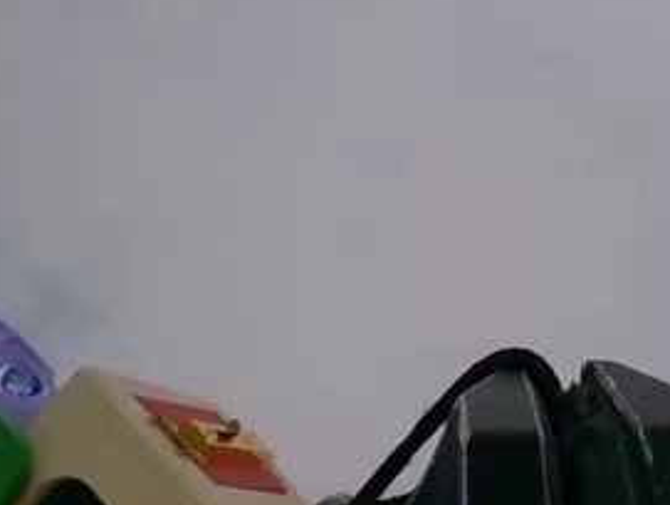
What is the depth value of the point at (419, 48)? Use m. 0.716 meters
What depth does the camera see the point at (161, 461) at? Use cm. 37.4 centimeters
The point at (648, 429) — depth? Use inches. 2.8 inches
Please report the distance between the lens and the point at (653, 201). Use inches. 25.1 inches
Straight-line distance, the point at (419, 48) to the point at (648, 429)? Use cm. 66.5 centimeters
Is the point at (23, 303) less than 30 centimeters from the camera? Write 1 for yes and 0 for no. 0
